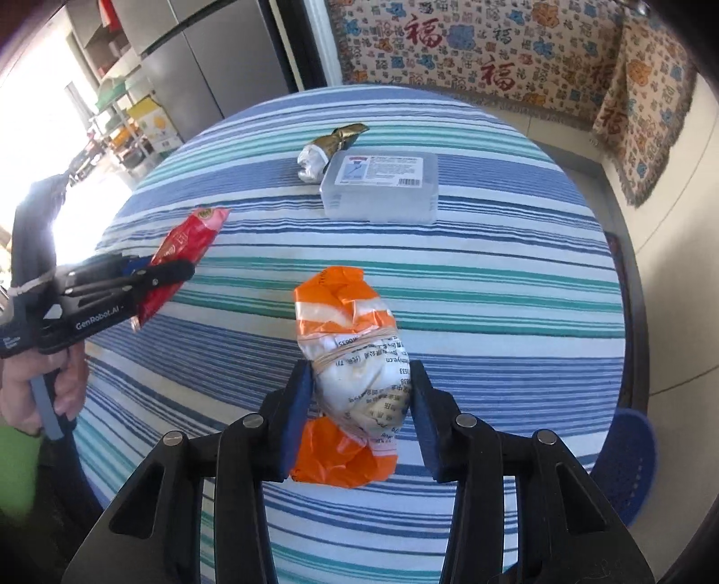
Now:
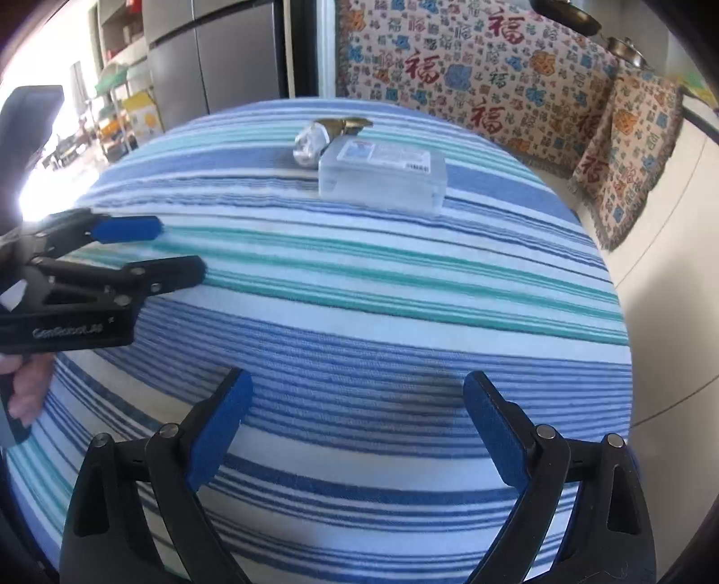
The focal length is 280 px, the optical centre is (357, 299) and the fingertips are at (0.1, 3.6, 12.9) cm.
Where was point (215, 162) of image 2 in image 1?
[231, 183]
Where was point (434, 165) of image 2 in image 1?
[426, 176]
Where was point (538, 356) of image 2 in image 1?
[521, 355]
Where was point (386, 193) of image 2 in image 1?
[385, 207]
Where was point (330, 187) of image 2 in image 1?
[335, 205]
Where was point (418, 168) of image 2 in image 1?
[410, 182]
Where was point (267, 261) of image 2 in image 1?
[287, 286]
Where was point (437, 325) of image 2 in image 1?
[427, 333]
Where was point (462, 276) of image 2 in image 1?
[454, 284]
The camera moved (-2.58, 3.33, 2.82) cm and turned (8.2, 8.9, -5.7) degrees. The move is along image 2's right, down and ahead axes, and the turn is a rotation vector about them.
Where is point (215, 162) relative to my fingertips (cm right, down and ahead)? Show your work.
Same point in image 1: (231, 183)
Lens distortion: too large to triangulate
Depth by eye: about 23.5 cm
Right of the camera: about -14.5 cm
Down from the camera: about -14.0 cm
Offset = (right, down, depth) - fingertips = (-14.5, -14.0, 23.5) - (0.1, 3.6, 12.9) = (-14.6, -17.6, 10.6) cm
Between the fingers? no
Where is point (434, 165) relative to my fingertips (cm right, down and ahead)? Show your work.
Same point in image 1: (426, 176)
Lens distortion: large, but it has little effect on this depth
Corrected for the turn = (426, 176) rotated by (-8.2, -8.9, 5.7) degrees = (388, 229)
Disparity in y = 229 - 165 = 64 px
Pixels from centre = 229 - 299 = -70 px
Depth = (focal length * move down - pixels from centre * move ahead) / disparity = (280 * 3.33 - (-70) * 2.82) / 64 = (932.4 - (-197.4)) / 64 = 1129.8 / 64 = 17.7 cm
Right of the camera: about 5.5 cm
Down from the camera: about -9.5 cm
Offset = (right, down, depth) - fingertips = (5.5, -9.5, 17.7) - (0.1, 3.6, 12.9) = (5.4, -13.1, 4.8) cm
Between the fingers? no
